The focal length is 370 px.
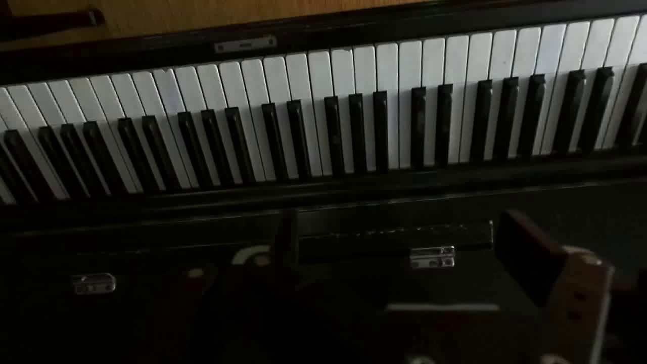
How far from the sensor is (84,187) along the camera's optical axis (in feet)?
1.526

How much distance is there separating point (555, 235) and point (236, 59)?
15.00 inches

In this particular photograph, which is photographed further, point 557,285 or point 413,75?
point 413,75

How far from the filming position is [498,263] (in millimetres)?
364

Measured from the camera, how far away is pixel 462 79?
394 millimetres

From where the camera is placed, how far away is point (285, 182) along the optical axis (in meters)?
0.454

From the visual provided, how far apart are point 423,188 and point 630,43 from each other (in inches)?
9.80

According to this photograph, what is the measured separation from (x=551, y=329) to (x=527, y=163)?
1.318 feet

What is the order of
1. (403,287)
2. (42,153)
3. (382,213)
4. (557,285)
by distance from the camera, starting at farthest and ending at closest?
1. (42,153)
2. (382,213)
3. (403,287)
4. (557,285)

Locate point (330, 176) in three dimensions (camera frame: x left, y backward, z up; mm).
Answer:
(-5, -452, 8)

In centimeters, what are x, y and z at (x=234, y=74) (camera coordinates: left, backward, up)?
(9.7, -39.3, 11.6)

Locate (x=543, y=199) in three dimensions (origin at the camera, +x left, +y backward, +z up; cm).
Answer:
(-24.4, -41.6, -1.8)

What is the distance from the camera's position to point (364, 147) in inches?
16.98

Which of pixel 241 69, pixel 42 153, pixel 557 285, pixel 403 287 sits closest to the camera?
pixel 557 285

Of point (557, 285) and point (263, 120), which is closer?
point (557, 285)

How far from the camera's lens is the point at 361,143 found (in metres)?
0.426

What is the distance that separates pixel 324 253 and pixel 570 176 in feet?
0.968

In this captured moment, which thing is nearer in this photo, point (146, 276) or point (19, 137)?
point (146, 276)

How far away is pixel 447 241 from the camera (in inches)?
15.02

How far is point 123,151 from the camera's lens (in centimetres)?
44.2

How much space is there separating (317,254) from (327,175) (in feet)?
0.341

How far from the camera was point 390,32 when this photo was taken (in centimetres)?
38.5

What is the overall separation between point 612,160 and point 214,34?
469mm
